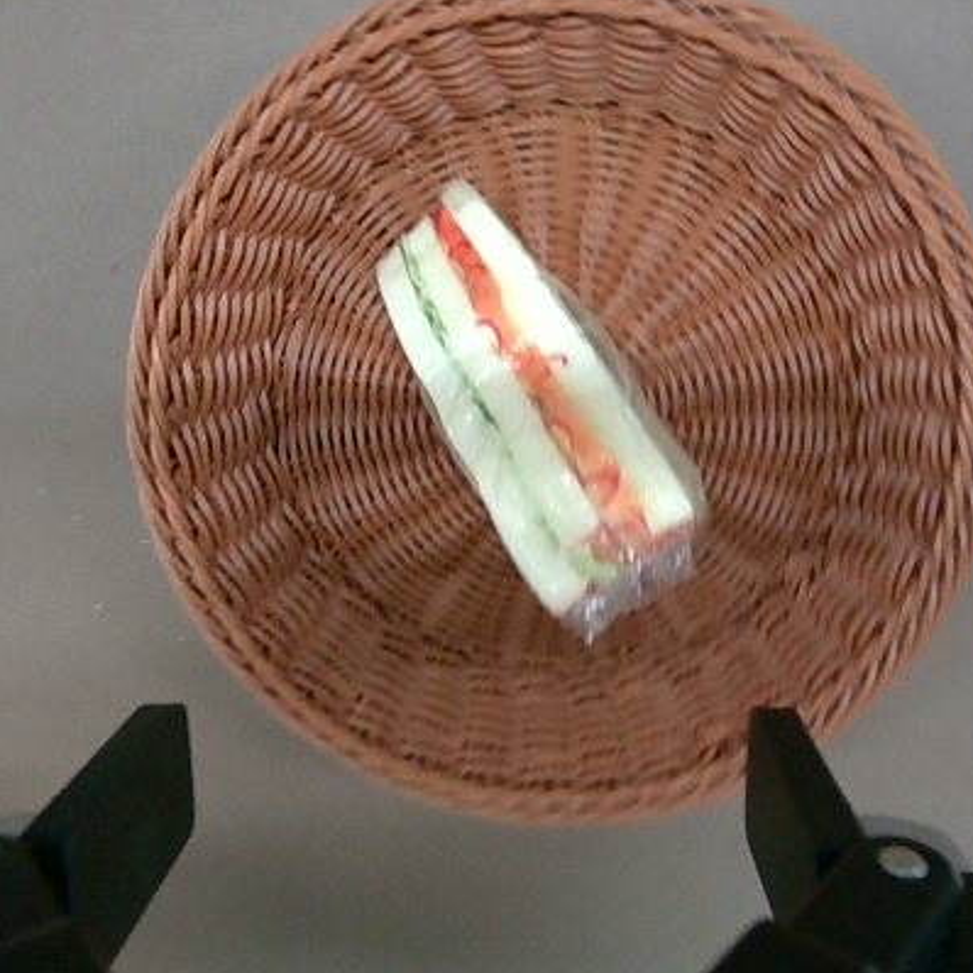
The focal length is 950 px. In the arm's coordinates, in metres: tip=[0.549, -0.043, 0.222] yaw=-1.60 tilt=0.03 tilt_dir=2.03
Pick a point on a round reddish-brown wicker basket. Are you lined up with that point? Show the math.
Round reddish-brown wicker basket: pixel (705, 172)
Going straight down, the gripper lands at: (508, 555)
Error right in the image ≈ 0.066 m
Error up in the image ≈ 0.105 m
Image right, in the arm's axes = (cos(yaw), sin(yaw)) = (cos(-1.60), sin(-1.60)) = (-0.029, -1.000)
Image up, in the arm's axes = (-sin(yaw), cos(yaw)) = (1.000, -0.029)
Move = error right · image right + error up · image up = 0.066 · (-0.029, -1.000) + 0.105 · (1.000, -0.029) = (0.103, -0.069) m
Goal = tip + move = (0.549, -0.043) + (0.103, -0.069) = (0.652, -0.112) m
Length of the move = √(0.103² + (-0.069)²) = 0.124 m
Lined up (within 0.02 m)? 0.124 ≥ 0.02, so no
